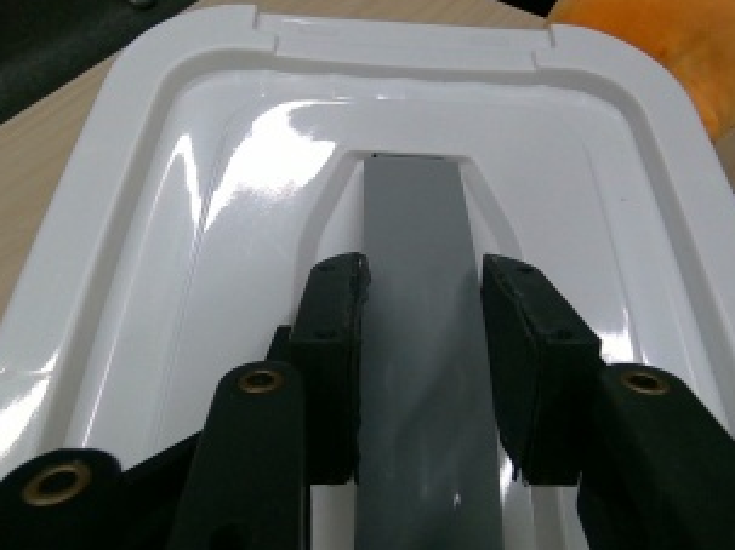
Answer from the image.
How far into the scene is the grey handle seen at [423, 284], counting from the camera, in inches? No need to be exact. -> That's 4 in.
How much distance separates the camera from point [692, 381], in inches? No need to be exact. -> Its depth is about 4 in.
Which of point [486, 432] or point [648, 384] is the shorter distance from the camera? -> point [648, 384]
Compare the depth of point [78, 47] and point [605, 396]; which is closer to the camera? -> Point [605, 396] is nearer the lens.
Estimate depth: point [568, 122]. Measure in inches. No need to be exact. -> That's 6 in.
what depth is point [384, 425] at
Measure in inches. No need to be exact. -> The camera is 4 in from point [384, 425].
Determine the distance from point [78, 47] to the grey handle seen at [423, 284]. Measure in inches. No need to be exact. -> Roughly 68 in in a straight line.
Checking: how far is point [568, 122] from point [648, 384], in inches? No need to be exact. -> Somewhere around 4 in.
